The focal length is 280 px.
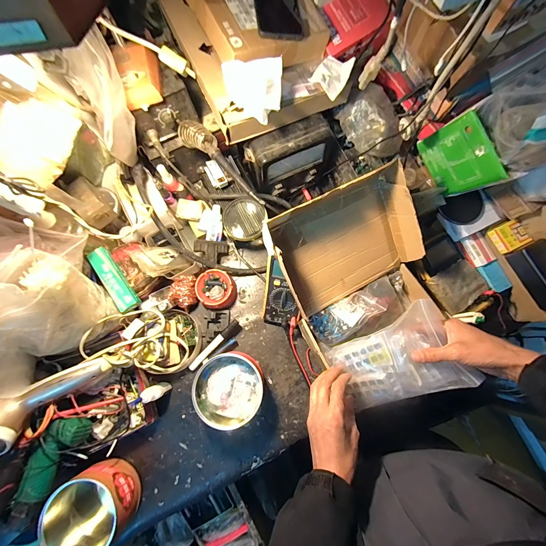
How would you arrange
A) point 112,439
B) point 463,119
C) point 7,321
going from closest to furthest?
point 7,321, point 463,119, point 112,439

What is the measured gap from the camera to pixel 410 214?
0.49 metres

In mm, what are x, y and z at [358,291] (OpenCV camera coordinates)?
(173, 37, 558)

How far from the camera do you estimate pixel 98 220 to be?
1.777ft

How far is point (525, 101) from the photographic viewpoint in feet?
1.34

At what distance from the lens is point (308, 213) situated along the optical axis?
0.49 metres

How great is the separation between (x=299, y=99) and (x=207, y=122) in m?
0.21

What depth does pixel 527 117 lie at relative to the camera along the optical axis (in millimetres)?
394

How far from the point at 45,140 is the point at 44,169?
1.65 inches

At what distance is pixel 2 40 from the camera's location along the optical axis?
0.523 ft

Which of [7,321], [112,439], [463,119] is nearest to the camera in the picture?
[7,321]

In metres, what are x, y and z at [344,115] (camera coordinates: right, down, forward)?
(0.148, -0.327, 0.572)

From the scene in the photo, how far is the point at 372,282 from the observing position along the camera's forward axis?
0.56 m

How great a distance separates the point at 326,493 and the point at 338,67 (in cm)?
68.7

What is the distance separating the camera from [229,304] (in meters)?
0.61

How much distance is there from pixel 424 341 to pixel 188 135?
55.9 cm

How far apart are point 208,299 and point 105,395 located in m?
0.27

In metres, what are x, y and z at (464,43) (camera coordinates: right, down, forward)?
(0.239, -0.286, 0.343)

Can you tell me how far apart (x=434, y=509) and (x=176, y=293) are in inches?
20.74

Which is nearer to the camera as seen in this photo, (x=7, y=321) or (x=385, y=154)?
(x=7, y=321)

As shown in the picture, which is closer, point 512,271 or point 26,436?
point 26,436

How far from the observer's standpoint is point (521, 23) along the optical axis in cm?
45.3

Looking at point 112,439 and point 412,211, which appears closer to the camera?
point 412,211
